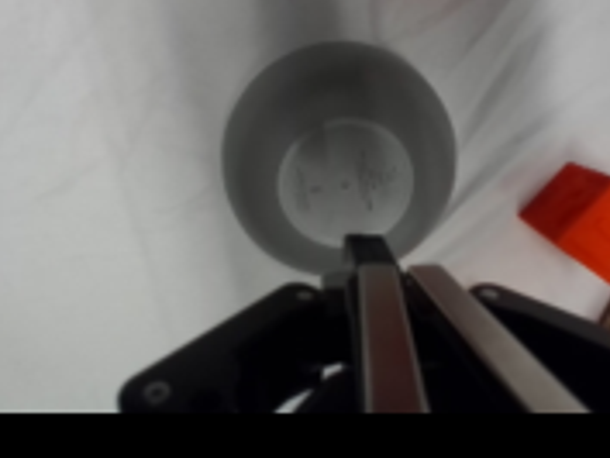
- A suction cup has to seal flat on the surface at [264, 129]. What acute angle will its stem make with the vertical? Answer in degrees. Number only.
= 39
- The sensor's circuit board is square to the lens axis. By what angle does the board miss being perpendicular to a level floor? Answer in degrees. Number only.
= 70
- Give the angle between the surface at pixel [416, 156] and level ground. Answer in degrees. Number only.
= 29
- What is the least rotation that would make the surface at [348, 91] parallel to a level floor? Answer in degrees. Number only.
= 38
